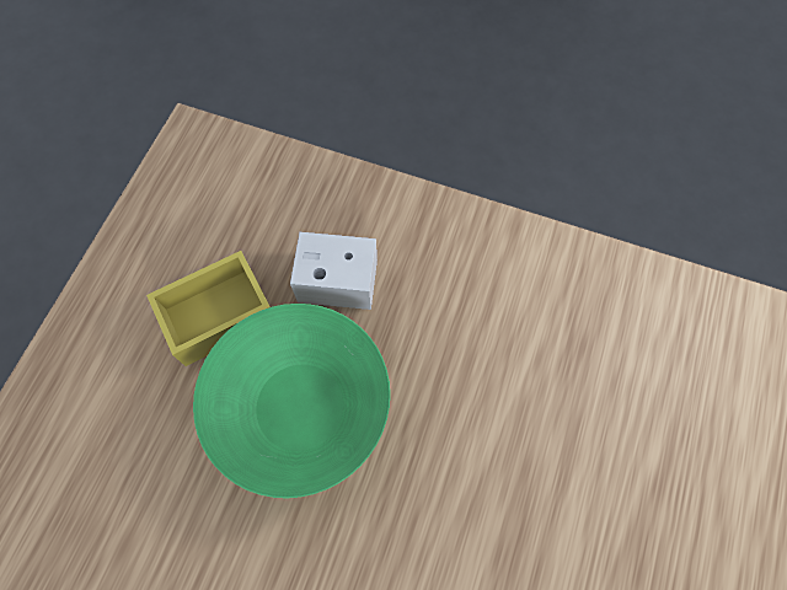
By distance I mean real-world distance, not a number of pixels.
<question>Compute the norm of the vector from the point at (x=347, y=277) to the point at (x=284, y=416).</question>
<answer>0.16m</answer>
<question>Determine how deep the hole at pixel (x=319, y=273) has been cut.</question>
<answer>0.02m</answer>
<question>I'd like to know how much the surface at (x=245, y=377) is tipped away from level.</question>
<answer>42 deg</answer>
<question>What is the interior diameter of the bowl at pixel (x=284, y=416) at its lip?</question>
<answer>0.19m</answer>
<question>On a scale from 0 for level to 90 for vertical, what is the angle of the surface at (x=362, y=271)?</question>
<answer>0 deg</answer>
